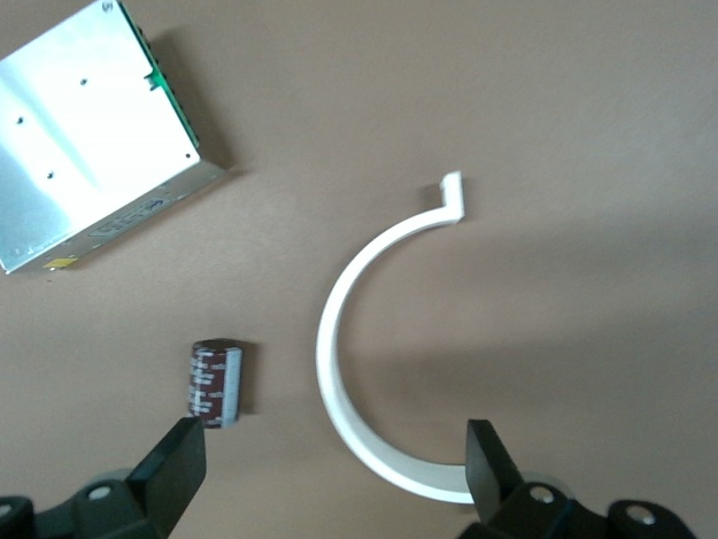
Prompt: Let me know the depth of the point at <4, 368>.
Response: 292 mm

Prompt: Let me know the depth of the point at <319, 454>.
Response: 277 mm

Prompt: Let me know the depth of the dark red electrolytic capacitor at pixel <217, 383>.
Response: 251 mm

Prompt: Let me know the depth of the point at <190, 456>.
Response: 139 mm

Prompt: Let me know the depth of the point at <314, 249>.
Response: 270 mm

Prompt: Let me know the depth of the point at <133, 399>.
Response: 286 mm

